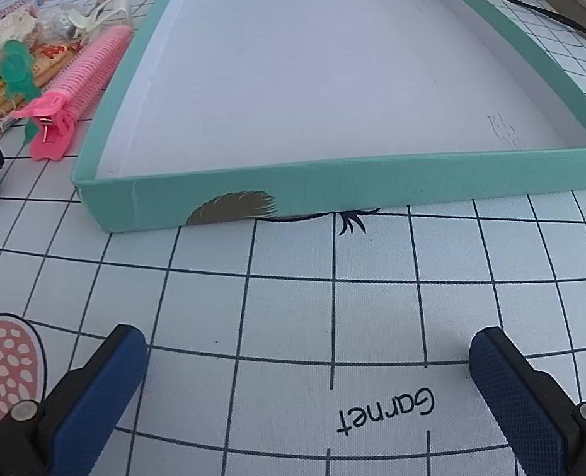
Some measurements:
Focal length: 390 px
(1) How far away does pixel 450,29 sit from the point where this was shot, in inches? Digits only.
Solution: 9.4
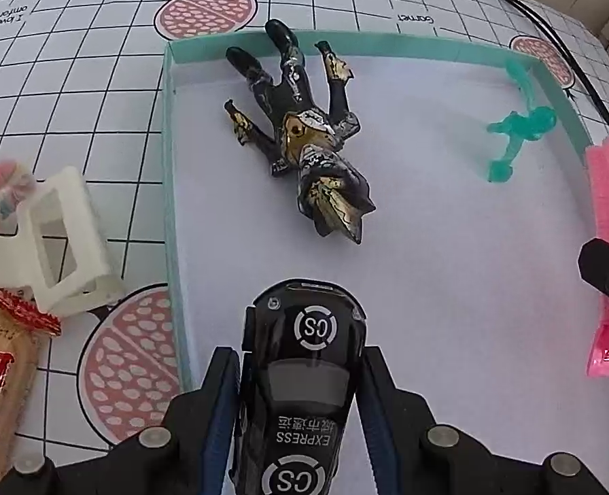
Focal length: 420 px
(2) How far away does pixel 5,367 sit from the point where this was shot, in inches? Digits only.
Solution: 4.7
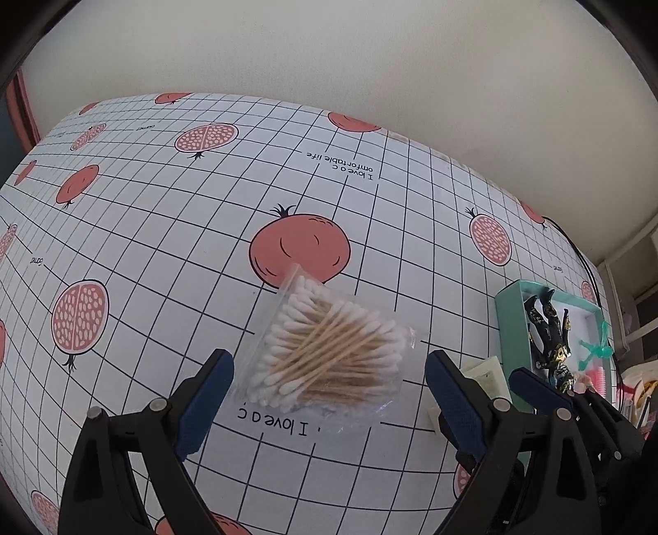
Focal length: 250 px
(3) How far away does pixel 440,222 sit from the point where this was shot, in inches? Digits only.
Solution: 8.5
